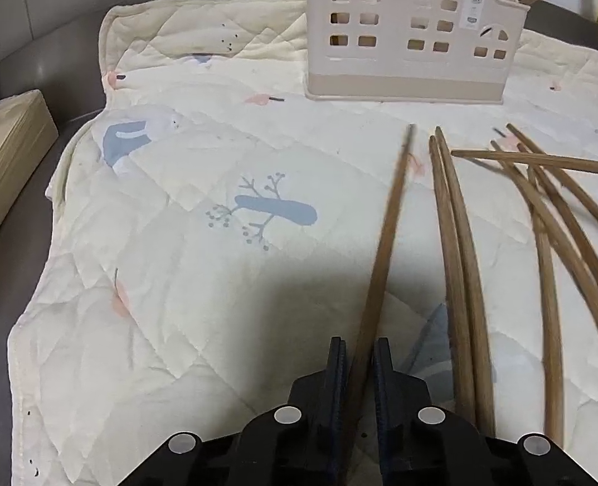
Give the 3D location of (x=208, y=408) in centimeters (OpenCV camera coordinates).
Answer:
(-3.7, 6.1, 11.7)

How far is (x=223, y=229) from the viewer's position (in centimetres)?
17.7

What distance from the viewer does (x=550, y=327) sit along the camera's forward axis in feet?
0.401

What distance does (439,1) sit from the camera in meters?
0.200

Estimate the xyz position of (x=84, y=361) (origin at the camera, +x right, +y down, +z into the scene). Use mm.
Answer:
(-102, 51, 130)

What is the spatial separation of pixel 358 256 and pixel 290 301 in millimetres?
40

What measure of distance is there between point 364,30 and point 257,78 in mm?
113

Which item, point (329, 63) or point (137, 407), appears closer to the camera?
point (137, 407)

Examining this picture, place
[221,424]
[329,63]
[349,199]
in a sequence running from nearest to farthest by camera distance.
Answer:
[221,424] < [349,199] < [329,63]

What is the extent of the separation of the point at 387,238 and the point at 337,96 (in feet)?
0.528

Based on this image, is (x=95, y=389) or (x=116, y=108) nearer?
(x=95, y=389)

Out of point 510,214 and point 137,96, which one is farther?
point 137,96

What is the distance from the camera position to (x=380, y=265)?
156 mm

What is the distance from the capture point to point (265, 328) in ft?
0.455

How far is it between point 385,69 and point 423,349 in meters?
0.224

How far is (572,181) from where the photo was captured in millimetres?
184

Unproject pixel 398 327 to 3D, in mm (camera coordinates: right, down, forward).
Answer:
(41, 35, 134)

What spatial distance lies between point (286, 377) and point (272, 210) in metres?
0.091

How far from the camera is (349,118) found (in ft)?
0.817

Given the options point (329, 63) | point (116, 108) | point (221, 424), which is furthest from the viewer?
point (116, 108)

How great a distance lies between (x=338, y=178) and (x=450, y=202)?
0.218 feet

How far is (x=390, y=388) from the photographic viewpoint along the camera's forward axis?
8.8 centimetres

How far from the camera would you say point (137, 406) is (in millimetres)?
117
